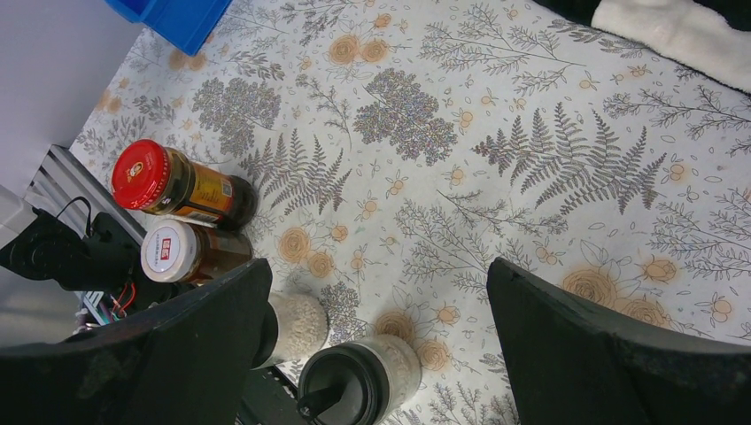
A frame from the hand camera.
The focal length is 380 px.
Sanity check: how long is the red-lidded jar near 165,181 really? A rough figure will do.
About 14 cm.

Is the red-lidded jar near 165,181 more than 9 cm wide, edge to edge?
No.

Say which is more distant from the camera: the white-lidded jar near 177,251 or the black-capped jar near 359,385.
The white-lidded jar.

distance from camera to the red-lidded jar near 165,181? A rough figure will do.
About 34 cm.

